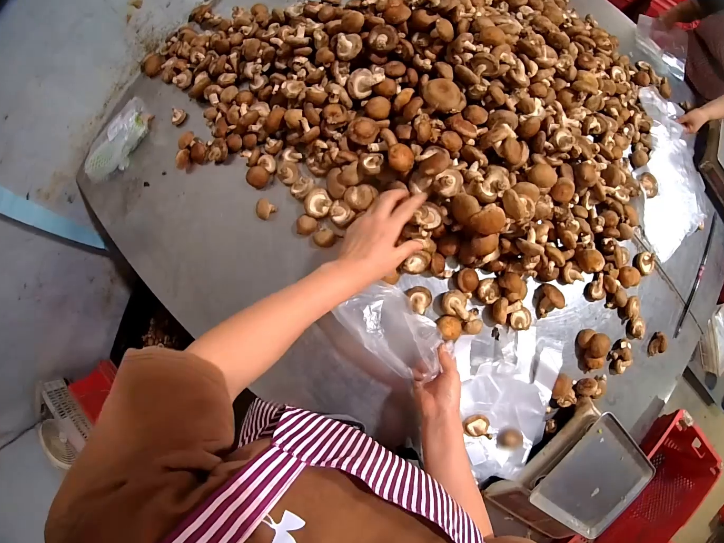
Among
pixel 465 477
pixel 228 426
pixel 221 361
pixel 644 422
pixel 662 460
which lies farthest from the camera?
pixel 662 460

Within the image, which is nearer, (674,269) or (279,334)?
(279,334)

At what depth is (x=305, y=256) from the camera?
1.995ft

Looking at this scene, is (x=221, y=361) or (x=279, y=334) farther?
(x=279, y=334)

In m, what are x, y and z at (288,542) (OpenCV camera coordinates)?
(-0.061, 0.187, 0.163)

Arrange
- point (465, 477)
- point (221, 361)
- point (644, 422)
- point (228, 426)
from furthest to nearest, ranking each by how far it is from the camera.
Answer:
point (644, 422) > point (465, 477) > point (221, 361) > point (228, 426)

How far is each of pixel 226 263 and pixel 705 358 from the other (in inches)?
96.29

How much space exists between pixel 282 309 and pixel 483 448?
484 mm

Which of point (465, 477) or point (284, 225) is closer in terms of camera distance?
point (465, 477)

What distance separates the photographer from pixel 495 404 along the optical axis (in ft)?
1.85

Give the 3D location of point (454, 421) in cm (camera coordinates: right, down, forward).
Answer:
(13.8, 23.2, 44.5)

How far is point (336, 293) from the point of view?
0.42 metres

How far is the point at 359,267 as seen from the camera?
42.6 centimetres

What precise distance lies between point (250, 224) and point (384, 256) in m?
0.32

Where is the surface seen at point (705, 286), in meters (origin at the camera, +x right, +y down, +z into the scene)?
(0.958, 0.026, 0.518)

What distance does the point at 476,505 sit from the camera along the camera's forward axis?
1.171 ft

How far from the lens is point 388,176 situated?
0.55 metres

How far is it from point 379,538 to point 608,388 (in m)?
0.65

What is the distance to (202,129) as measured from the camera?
64.4 centimetres

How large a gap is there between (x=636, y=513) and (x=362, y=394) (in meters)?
1.16

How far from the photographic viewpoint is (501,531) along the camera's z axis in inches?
22.10

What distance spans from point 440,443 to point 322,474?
24.9cm

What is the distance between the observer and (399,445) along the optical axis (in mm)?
573
